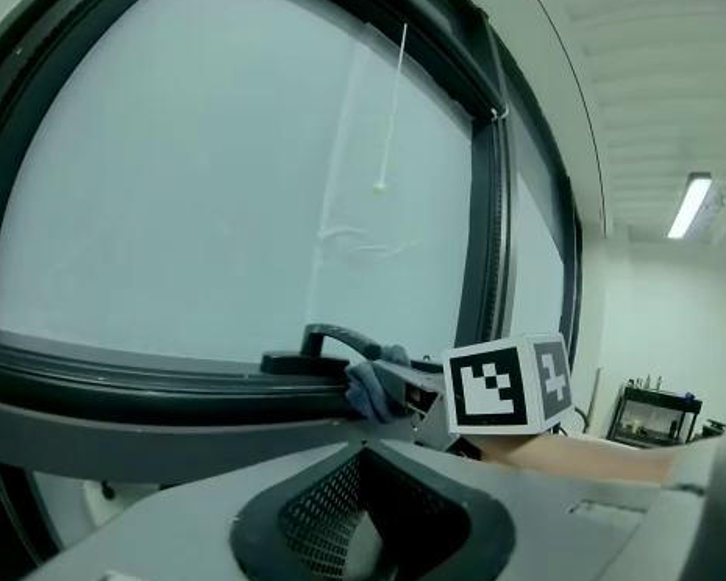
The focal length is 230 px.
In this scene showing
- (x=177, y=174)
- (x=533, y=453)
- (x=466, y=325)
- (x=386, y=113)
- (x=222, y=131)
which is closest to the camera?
(x=533, y=453)

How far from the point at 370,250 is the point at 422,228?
0.471ft

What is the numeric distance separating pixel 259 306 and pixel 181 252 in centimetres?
11.1

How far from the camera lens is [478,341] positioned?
1.609ft

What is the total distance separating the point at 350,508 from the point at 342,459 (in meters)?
0.03

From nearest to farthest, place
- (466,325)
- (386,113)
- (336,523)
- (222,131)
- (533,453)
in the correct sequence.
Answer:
(336,523) → (533,453) → (222,131) → (386,113) → (466,325)

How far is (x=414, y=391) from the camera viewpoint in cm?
20.9

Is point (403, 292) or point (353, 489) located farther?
point (403, 292)

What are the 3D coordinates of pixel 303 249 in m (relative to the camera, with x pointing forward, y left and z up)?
(0.312, 0.080, 0.057)

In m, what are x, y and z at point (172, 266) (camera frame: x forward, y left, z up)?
(0.215, 0.208, 0.031)

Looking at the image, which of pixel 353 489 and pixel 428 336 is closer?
pixel 353 489

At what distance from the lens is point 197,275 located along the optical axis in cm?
23.2

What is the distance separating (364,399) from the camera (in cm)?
25.9

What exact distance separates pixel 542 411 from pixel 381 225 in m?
0.34

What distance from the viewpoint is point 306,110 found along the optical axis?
1.017ft

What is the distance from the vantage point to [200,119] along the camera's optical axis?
0.737ft

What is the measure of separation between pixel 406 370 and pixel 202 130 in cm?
37.3

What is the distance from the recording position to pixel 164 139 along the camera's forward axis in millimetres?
202

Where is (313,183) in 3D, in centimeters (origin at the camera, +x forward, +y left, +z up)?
(31.9, 6.9, 15.3)

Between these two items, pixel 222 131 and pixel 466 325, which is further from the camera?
pixel 466 325

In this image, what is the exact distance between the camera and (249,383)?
20.5 cm

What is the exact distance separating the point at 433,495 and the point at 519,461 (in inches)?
5.30

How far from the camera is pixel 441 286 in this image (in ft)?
1.63
